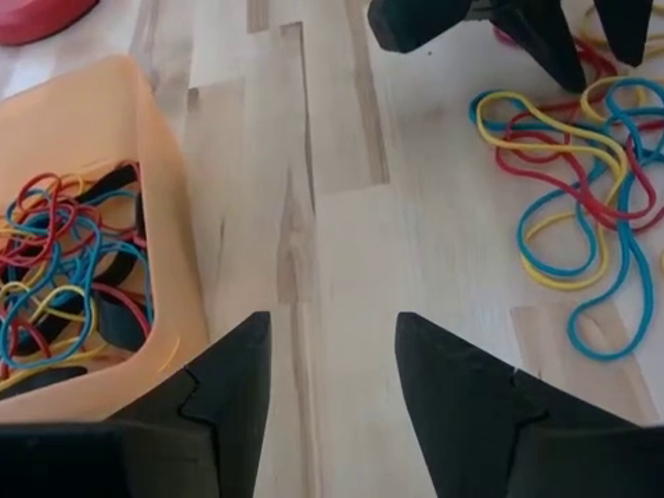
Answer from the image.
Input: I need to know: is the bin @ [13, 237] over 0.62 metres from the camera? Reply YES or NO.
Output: NO
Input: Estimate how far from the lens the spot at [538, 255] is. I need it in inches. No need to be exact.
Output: 9 inches.
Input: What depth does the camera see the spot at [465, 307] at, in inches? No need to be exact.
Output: 8 inches.
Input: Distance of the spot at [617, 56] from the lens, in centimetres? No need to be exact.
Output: Estimated at 24 centimetres.
